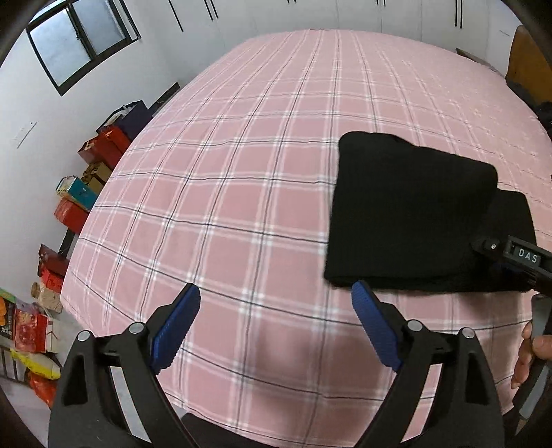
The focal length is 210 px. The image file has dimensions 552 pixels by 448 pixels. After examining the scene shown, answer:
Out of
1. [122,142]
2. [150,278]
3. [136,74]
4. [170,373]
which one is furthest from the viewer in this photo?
[136,74]

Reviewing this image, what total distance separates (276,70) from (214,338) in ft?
2.356

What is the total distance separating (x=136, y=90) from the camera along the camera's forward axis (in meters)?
1.631

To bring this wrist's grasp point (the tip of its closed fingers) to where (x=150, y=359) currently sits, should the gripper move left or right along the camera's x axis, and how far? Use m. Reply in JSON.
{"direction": "left", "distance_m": 0.047}

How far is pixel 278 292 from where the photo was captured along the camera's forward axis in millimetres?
238

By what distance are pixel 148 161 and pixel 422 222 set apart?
0.551m

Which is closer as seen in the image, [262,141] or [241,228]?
[241,228]

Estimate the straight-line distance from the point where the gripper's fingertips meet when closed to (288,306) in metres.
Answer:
0.114

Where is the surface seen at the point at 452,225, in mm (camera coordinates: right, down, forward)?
(249, 3, 223)

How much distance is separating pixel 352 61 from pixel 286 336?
2.585 ft

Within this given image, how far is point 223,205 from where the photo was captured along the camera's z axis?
314mm

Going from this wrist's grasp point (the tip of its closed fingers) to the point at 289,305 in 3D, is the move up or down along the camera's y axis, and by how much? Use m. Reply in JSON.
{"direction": "down", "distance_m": 0.059}

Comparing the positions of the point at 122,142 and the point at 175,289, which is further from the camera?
the point at 122,142

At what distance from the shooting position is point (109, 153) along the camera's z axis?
117.0 cm

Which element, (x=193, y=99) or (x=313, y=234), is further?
(x=193, y=99)

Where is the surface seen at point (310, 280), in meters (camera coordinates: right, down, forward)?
(0.040, 0.066, 0.237)

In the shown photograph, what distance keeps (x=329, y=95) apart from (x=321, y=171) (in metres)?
0.251

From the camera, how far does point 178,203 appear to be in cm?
33.7

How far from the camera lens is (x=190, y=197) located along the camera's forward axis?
0.337m

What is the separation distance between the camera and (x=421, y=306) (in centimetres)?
19.9

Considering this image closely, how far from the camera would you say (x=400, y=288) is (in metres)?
0.212

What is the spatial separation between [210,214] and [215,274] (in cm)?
9.4

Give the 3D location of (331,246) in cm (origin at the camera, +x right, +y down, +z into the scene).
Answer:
(6.7, 2.8, 24.8)

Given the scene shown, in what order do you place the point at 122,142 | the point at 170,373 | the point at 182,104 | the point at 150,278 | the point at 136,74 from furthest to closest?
the point at 136,74
the point at 122,142
the point at 182,104
the point at 150,278
the point at 170,373

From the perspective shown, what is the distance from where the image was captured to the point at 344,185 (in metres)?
0.279

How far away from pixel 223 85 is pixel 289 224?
0.564 m

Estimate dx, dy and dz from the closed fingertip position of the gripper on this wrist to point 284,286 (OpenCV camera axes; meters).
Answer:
(0.011, 0.038, 0.109)
